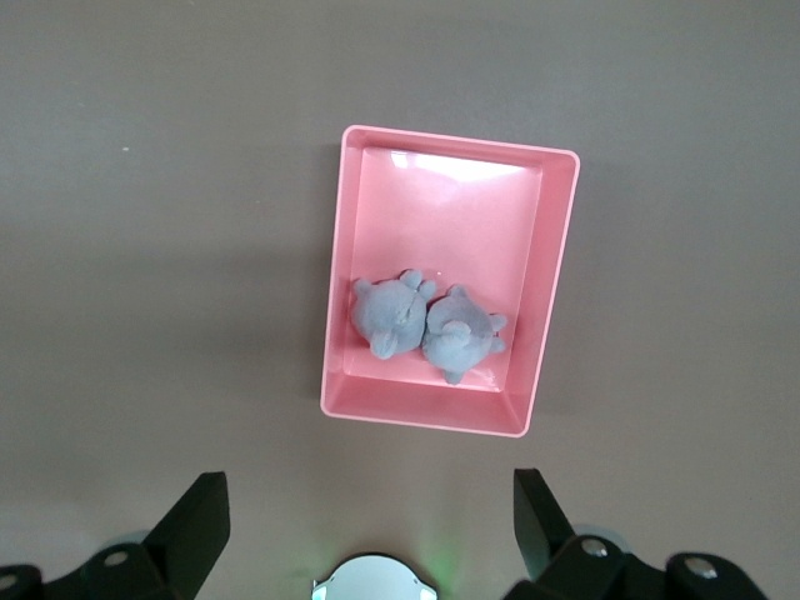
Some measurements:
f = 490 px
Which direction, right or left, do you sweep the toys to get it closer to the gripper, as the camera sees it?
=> Left
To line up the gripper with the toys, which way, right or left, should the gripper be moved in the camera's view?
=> Right
